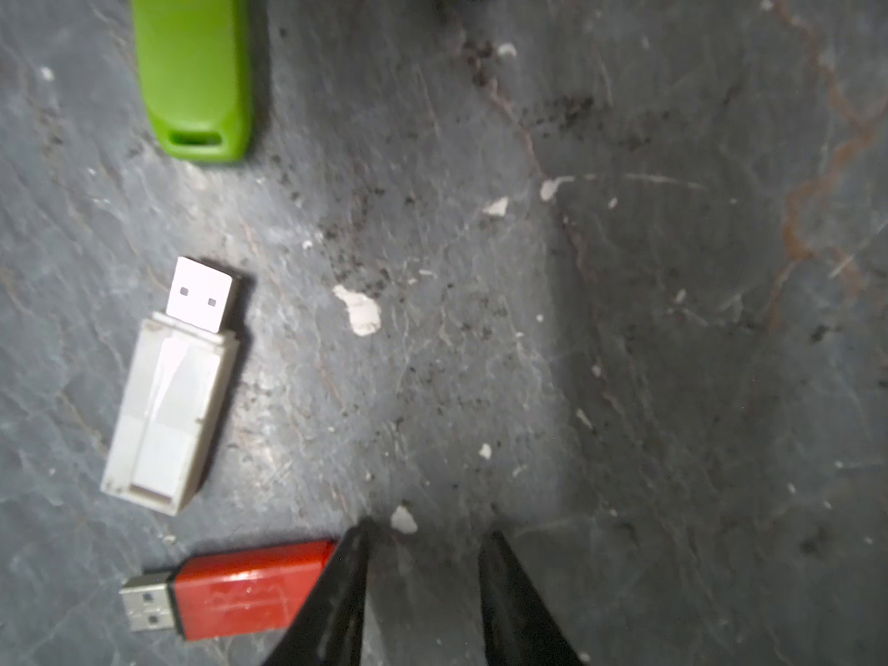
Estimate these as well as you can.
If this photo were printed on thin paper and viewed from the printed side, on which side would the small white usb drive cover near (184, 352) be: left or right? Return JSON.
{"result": "left"}

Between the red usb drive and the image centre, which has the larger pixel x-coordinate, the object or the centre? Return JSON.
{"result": "the centre"}

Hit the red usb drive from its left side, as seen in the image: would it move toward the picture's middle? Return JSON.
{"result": "yes"}

